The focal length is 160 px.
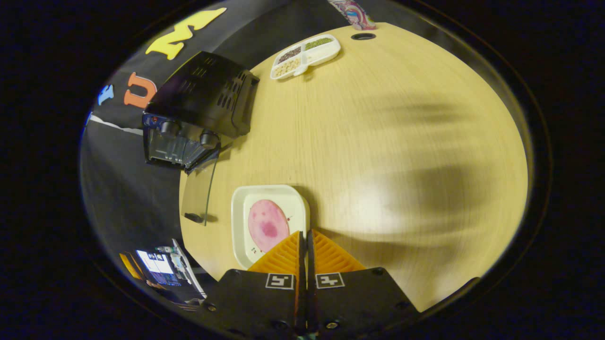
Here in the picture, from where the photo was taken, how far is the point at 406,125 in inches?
4.72

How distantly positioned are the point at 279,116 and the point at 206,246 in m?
0.433

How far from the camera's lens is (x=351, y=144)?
0.153 m

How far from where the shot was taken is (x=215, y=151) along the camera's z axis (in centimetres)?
28.3

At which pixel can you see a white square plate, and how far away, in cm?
(242, 221), 21.9 cm

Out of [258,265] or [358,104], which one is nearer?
[258,265]

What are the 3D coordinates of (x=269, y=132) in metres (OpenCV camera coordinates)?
(-0.054, -0.074, 0.236)

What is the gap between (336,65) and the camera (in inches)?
7.22

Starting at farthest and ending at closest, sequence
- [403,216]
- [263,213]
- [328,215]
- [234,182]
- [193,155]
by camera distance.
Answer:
[193,155] → [234,182] → [263,213] → [328,215] → [403,216]

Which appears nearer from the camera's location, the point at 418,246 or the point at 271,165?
the point at 418,246

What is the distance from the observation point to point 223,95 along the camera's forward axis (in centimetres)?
22.4

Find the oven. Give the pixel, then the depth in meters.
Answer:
(203,99), 0.189 meters

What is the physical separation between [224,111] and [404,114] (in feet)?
0.896

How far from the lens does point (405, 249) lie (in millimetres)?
100

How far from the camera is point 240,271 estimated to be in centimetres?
6.6

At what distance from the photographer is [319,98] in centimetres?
19.0

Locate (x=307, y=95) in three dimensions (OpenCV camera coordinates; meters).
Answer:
(0.007, -0.133, 0.203)

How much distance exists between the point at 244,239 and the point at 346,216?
0.171m

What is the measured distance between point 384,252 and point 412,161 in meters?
0.100
